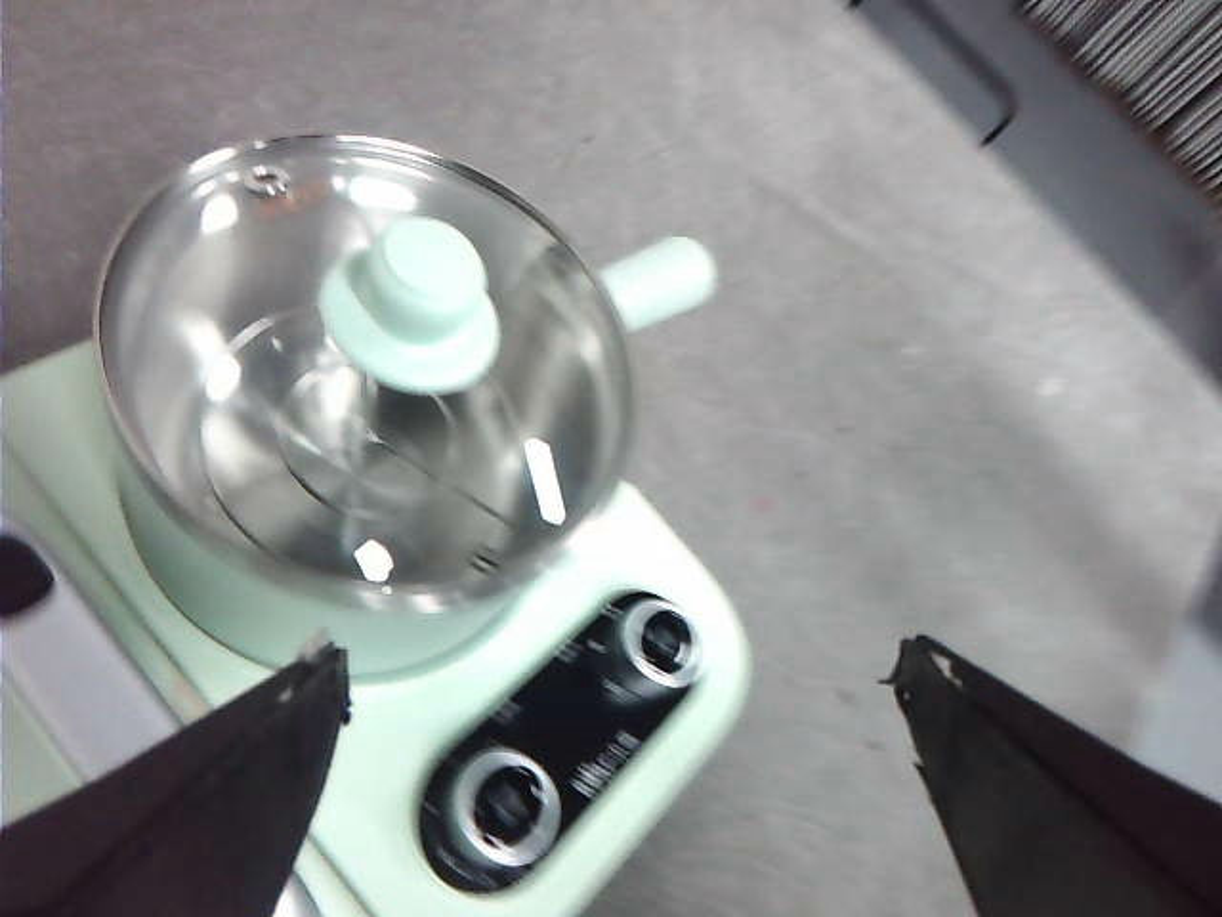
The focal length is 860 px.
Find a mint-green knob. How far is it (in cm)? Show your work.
Pixel: (409, 314)
Edges: (368, 249), (474, 382)
Apparent size = sqrt((474 - 368)^2 + (382 - 249)^2) = 170 px
True size: about 4.5 cm
Depth = focal length * true size / apparent size = 860 * 4.5 / 170 = 22.8 cm
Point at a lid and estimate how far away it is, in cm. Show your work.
Pixel: (367, 363)
Edges: (99, 305), (629, 419)
Apparent size = sqrt((629 - 99)^2 + (419 - 305)^2) = 542 px
True size: about 15.7 cm
Depth = focal length * true size / apparent size = 860 * 15.7 / 542 = 24.9 cm
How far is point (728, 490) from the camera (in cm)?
47.7
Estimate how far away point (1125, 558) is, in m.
0.588
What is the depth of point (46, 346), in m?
0.360
